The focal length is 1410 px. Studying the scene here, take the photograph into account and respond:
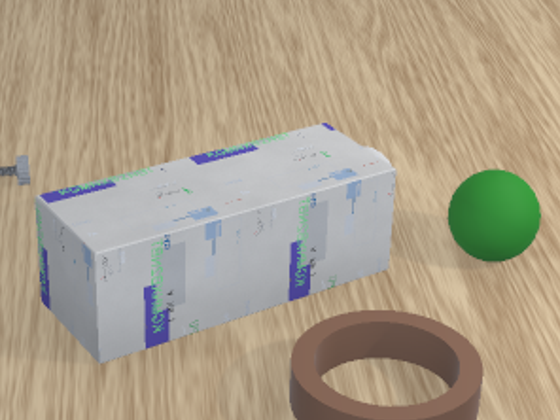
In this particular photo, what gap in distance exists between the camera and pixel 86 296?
29.45 inches

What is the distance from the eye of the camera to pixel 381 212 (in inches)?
32.54

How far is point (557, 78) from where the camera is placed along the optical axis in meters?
1.12

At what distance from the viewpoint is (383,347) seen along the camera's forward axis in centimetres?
76.5

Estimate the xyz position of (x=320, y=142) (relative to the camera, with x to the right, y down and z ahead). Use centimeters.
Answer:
(2.5, -4.0, 84.4)

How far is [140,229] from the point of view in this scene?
746mm

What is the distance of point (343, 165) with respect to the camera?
819mm

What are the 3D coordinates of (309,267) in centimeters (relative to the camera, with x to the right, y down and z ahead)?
(1.7, 3.3, 81.3)

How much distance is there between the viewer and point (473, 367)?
0.72 meters

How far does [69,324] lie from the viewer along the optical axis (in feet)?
2.56

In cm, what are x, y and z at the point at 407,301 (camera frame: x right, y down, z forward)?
(7.5, 5.4, 82.0)

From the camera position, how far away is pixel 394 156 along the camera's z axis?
98.7 centimetres
